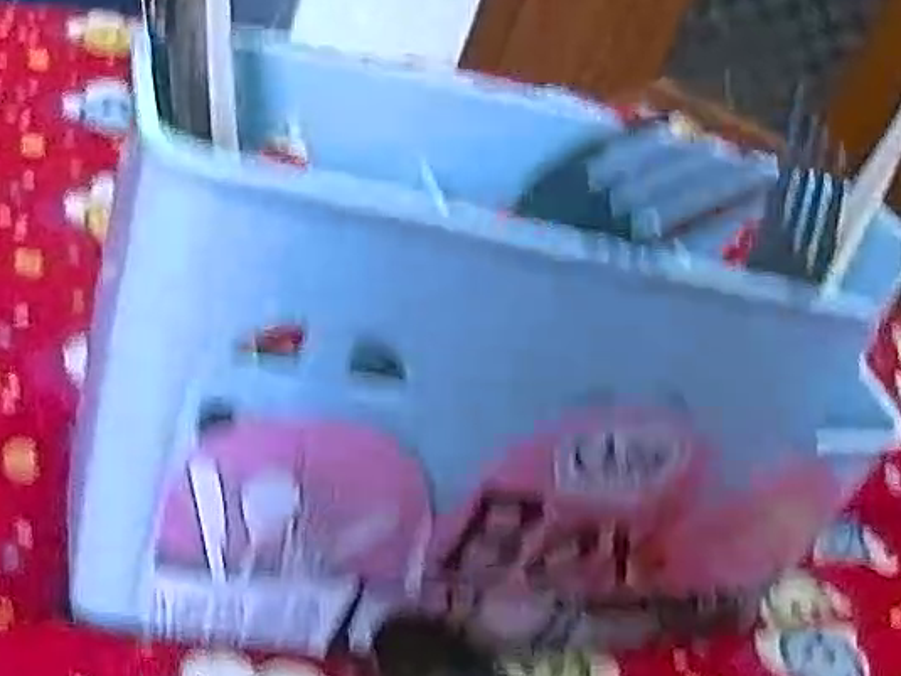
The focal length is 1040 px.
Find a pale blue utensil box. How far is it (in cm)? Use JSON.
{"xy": [367, 391], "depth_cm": 18.0}
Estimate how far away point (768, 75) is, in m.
1.398
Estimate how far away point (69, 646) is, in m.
0.207
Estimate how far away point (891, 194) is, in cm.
142.1
